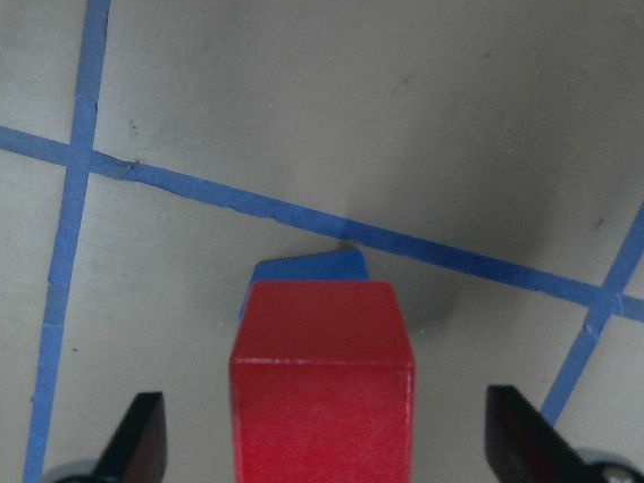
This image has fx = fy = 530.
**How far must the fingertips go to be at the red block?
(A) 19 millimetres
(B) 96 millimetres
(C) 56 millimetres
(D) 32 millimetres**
(D)

